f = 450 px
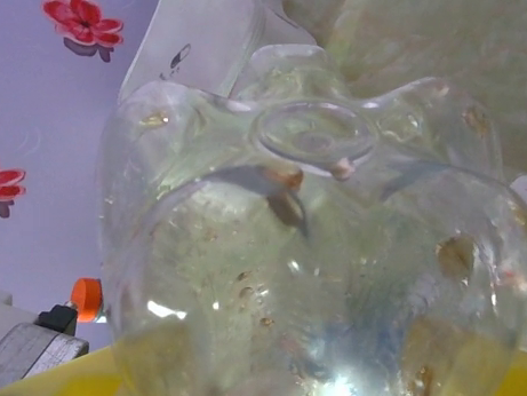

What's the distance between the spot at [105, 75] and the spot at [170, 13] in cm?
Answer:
20
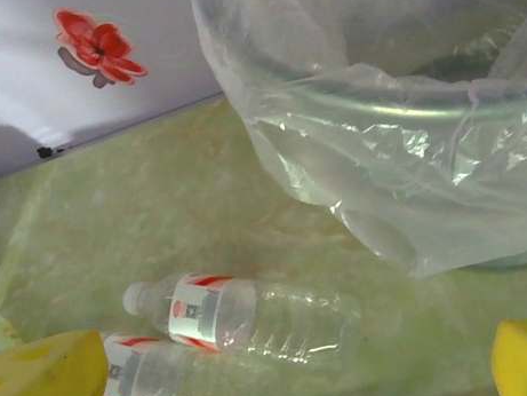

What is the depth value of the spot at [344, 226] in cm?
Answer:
42
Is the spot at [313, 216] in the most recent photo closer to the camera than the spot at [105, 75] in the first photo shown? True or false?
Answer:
True
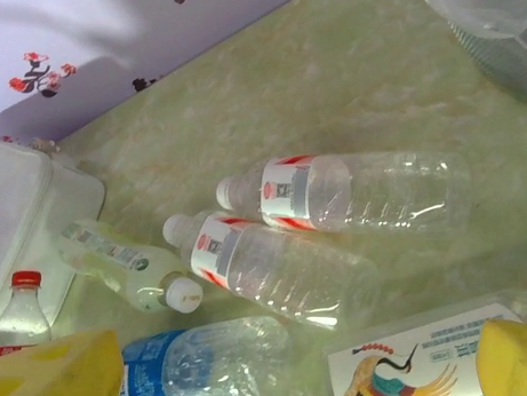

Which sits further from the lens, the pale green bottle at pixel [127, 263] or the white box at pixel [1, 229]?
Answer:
white box
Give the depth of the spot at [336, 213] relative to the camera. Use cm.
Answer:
33
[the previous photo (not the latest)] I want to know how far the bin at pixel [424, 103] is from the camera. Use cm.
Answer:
13
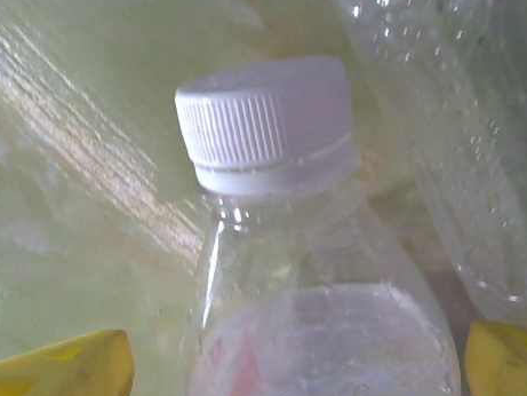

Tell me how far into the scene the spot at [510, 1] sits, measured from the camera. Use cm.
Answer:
10
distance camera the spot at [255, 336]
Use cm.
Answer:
9
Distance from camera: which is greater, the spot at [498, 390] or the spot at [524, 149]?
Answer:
spot at [524, 149]
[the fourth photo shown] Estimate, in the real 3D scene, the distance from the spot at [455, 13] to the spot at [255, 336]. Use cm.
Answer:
9
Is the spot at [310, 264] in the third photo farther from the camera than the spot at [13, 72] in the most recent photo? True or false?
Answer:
True
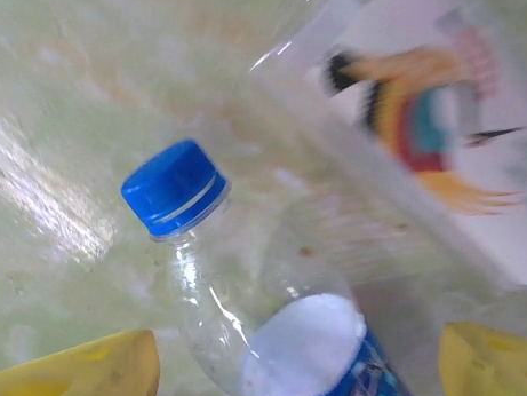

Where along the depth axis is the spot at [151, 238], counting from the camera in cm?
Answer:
19
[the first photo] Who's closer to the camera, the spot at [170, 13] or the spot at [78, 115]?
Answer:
spot at [170, 13]
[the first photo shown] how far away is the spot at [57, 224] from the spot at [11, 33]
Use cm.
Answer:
28
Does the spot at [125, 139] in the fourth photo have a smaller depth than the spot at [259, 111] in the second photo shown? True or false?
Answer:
True
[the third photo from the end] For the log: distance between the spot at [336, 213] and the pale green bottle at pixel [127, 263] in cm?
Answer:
23
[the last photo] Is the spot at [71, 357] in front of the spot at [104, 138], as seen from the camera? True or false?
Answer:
True
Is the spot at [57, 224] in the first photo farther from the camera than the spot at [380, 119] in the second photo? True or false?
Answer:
True
